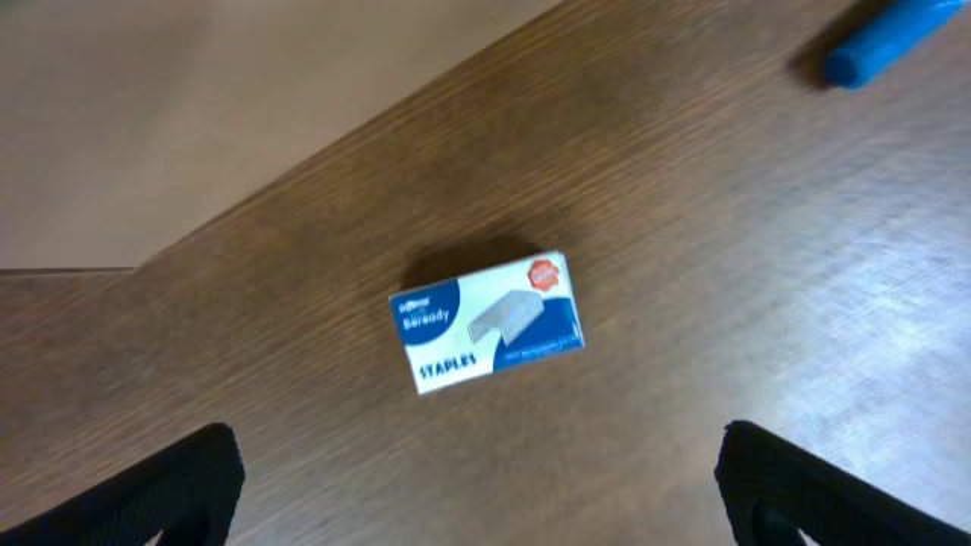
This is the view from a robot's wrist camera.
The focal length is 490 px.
1. fingers to the little staple box at (489, 322) how far
I need it in centimeters.
About 5.3 cm.
